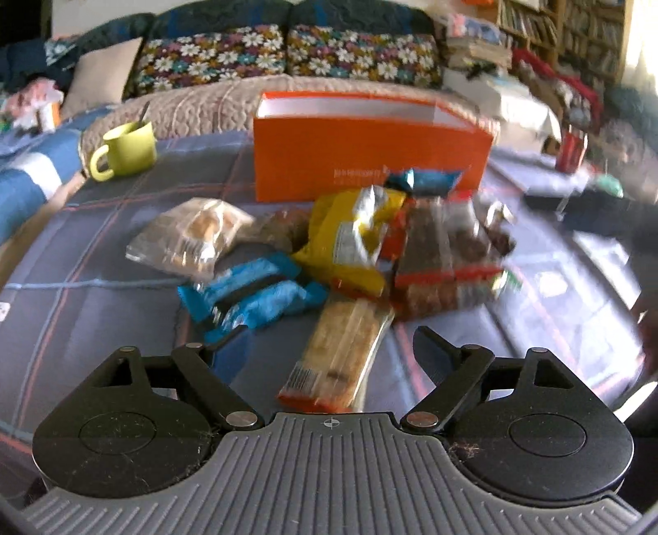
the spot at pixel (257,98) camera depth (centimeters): 84
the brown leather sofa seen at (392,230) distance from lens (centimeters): Not in view
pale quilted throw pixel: (197,103)
